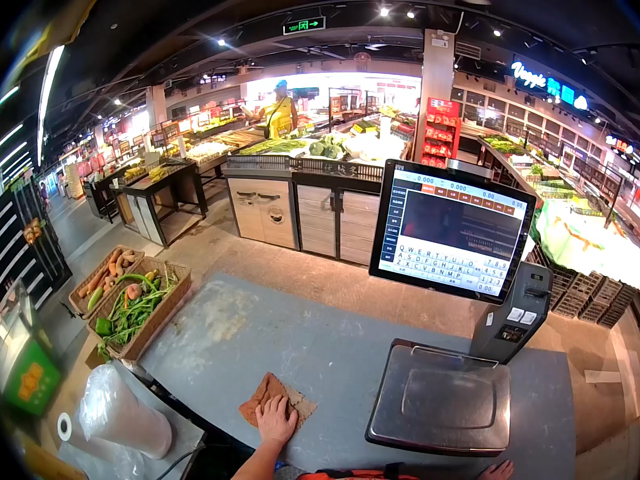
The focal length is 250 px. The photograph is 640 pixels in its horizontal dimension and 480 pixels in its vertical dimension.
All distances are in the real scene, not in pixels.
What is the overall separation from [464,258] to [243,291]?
774 millimetres

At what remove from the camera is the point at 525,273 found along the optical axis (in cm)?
42.2

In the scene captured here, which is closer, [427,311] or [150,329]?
[150,329]

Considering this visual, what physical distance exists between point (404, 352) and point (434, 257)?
10.32 inches

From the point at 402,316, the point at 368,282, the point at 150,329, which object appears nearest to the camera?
the point at 150,329

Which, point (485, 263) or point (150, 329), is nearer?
point (485, 263)

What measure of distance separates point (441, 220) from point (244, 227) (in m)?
1.921

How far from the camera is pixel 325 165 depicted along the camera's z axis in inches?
68.42

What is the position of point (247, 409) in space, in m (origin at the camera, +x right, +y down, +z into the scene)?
(-0.195, 0.425, 0.498)

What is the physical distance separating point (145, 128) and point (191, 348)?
10.312m

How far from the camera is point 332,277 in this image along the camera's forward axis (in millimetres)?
1970

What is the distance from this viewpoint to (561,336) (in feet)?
3.490

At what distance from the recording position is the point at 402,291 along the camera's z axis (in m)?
1.811

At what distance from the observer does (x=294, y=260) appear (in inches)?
84.67

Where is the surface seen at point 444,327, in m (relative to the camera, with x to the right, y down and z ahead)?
(0.858, 0.596, 1.468)

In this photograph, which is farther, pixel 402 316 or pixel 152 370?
pixel 402 316

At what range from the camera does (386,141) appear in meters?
2.001

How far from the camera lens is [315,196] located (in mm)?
1914

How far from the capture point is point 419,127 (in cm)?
303.1

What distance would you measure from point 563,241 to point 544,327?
74.1cm

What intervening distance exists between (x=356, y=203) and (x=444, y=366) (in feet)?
4.646

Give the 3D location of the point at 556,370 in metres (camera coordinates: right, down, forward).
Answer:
(0.811, 0.438, 0.453)

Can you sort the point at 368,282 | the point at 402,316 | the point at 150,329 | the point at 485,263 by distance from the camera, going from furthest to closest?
1. the point at 368,282
2. the point at 402,316
3. the point at 150,329
4. the point at 485,263
